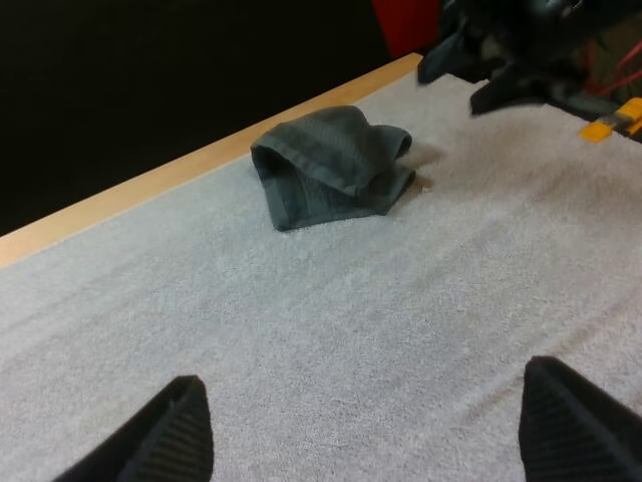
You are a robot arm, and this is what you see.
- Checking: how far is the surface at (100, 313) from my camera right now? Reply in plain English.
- Relative to the camera, the surface at (100, 313) sits at a depth of 53.0cm.
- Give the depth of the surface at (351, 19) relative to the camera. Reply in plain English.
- The estimated depth of the surface at (351, 19) from the camera is 127.2cm.
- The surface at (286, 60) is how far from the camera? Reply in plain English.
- In this image, the depth of the surface at (286, 60) is roughly 120.4cm.
